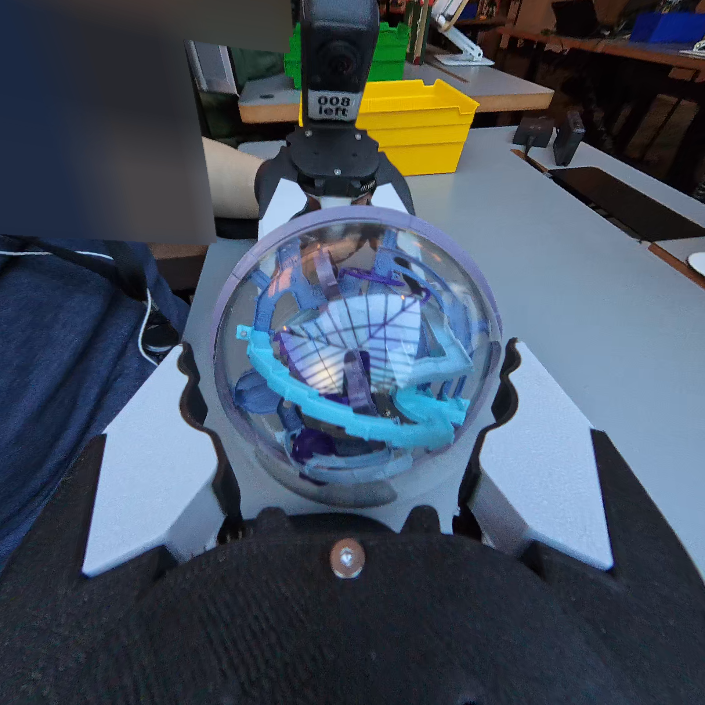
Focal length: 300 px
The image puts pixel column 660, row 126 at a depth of 2.44 m.
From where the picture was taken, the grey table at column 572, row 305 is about 0.32 m away.
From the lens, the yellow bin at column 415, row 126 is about 0.48 m away.
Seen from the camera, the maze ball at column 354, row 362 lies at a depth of 0.12 m.
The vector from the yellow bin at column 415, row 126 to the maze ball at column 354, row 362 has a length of 0.53 m.
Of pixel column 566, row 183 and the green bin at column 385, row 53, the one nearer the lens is pixel column 566, row 183.
